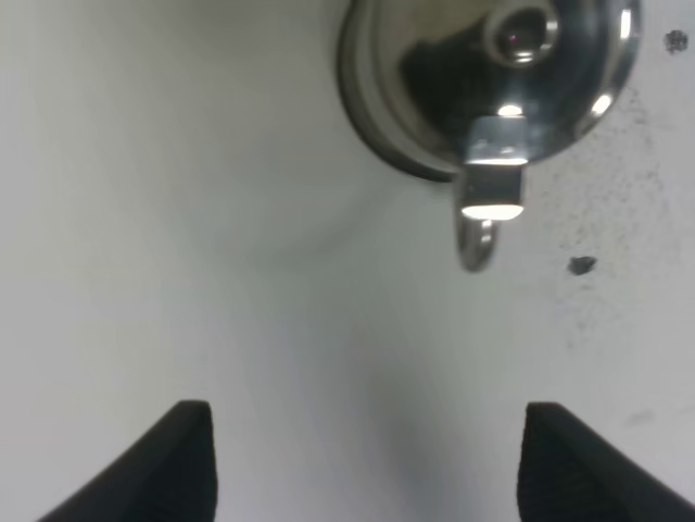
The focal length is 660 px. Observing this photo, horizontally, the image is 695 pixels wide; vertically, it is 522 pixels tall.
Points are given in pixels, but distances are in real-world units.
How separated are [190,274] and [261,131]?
0.070 meters

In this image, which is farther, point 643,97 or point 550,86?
point 643,97

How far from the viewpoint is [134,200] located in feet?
0.938

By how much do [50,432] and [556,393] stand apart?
0.233 metres

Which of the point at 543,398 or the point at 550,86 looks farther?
the point at 543,398

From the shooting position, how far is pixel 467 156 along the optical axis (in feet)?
0.630

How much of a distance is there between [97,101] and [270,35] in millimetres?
78

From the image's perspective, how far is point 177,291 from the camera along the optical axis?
293mm

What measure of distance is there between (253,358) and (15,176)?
0.128 meters

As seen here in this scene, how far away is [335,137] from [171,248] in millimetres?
87

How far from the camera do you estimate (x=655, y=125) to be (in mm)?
276

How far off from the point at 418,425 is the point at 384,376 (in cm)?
2.9

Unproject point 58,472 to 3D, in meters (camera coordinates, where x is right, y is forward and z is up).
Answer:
(-0.138, 0.310, -0.096)

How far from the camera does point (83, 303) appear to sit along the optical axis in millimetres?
295

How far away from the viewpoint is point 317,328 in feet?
0.971

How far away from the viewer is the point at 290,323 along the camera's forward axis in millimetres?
296

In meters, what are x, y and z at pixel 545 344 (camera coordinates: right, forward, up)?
(0.086, 0.297, -0.035)

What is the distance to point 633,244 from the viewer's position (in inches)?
11.30

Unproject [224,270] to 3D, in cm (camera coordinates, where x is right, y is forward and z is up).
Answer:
(-5.7, 29.1, -0.2)

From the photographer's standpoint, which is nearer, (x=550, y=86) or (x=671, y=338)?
(x=550, y=86)

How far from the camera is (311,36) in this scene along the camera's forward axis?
26.9 centimetres
